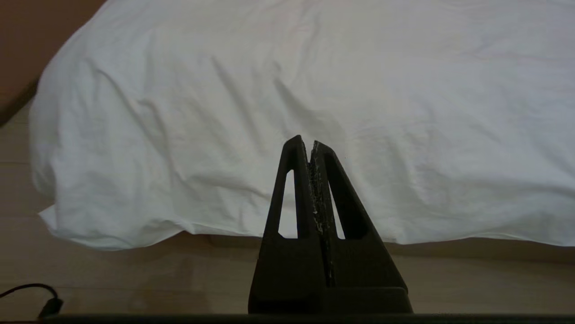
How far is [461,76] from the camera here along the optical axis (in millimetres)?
406

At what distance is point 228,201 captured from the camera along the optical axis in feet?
1.314

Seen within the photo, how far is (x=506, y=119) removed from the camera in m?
0.396

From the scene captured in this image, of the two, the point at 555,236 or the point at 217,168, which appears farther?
the point at 555,236

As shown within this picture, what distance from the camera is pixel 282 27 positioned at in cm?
45.4

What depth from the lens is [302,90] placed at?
15.36 inches

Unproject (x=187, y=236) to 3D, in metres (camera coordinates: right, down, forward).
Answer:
(-0.293, 0.209, 0.836)

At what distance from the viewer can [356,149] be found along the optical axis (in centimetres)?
38.5

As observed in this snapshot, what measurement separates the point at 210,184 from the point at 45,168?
250 mm

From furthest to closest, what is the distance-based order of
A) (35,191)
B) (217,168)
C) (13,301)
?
(35,191)
(13,301)
(217,168)

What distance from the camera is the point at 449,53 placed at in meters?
0.432

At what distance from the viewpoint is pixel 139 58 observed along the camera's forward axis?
395mm

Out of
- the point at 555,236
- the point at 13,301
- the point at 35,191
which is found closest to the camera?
the point at 555,236

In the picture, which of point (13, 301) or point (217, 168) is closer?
point (217, 168)

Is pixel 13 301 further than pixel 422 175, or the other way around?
pixel 13 301

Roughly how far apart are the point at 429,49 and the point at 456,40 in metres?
0.066

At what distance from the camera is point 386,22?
0.482m

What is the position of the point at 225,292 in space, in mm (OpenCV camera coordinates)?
(-162, 329, 740)

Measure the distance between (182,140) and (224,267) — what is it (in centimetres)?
50.9

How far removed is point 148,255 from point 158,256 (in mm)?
29

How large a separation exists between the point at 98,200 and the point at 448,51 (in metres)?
0.541

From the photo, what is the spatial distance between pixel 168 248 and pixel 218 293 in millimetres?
194

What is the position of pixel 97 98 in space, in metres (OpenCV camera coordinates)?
(-0.256, -0.087, 0.386)
